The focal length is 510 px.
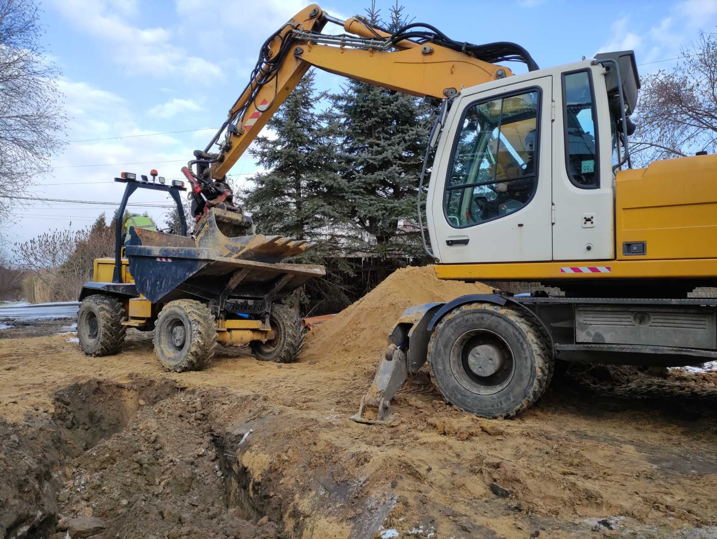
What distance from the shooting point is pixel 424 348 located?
17.0ft

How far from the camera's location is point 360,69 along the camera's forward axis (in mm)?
6254

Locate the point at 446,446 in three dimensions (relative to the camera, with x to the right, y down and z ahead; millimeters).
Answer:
(641, 1296, 3754)

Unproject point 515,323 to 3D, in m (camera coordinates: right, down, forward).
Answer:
(1.34, 0.46, 4.38)

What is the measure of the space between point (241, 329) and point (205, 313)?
777mm

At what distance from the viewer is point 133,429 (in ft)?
17.1

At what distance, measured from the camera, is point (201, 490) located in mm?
4461

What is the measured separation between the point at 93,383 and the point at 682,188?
6406 mm

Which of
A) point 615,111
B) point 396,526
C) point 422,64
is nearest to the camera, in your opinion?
point 396,526

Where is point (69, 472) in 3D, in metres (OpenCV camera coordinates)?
(-2.59, 1.82, 4.60)

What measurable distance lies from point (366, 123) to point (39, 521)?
11.9 metres

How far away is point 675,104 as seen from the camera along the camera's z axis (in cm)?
1448

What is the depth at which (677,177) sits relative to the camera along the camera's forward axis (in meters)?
3.82

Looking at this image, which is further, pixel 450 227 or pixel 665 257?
pixel 450 227

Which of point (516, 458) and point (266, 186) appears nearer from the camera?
point (516, 458)

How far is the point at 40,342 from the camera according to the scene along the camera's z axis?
32.9 feet

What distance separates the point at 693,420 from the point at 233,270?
540 centimetres

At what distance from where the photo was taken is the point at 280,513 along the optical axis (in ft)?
11.6

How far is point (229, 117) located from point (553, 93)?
17.3 feet

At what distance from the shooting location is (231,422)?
4.96 metres

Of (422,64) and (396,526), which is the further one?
(422,64)

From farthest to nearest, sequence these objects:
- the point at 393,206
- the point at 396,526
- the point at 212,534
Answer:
the point at 393,206 > the point at 212,534 > the point at 396,526

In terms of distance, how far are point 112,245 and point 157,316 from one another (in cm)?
1535
